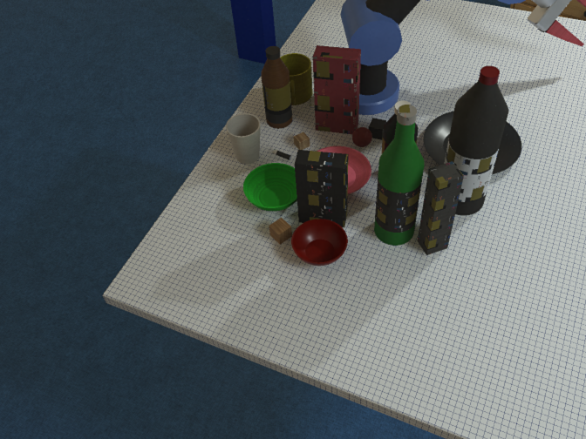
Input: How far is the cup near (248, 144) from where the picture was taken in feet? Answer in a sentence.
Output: It's about 4.3 feet away.
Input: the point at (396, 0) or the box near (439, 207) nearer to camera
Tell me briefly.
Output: The box near (439, 207).
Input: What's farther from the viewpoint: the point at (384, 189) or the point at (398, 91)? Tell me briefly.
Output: The point at (398, 91), I'd say.
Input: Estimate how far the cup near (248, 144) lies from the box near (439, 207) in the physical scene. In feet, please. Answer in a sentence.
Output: I'd say 1.4 feet.
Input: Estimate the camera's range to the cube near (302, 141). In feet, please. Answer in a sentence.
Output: It's roughly 4.5 feet from the lens.
